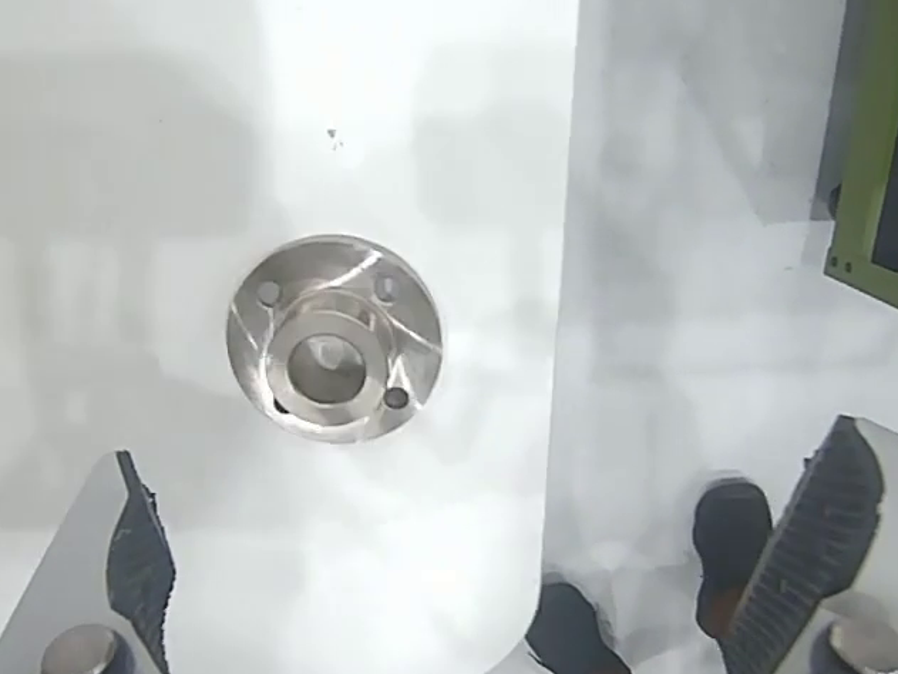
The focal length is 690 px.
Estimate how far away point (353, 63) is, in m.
0.155
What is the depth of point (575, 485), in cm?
92.5
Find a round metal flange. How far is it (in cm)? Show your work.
Pixel: (333, 328)
Endpoints: (226, 339), (441, 339)
Apparent span = 441 - 226 = 215 px
Physical span ~ 5.5 cm
Distance = focal length * physical span / apparent span = 690 * 5.5 / 215 = 17.7 cm
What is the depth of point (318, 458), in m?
0.201
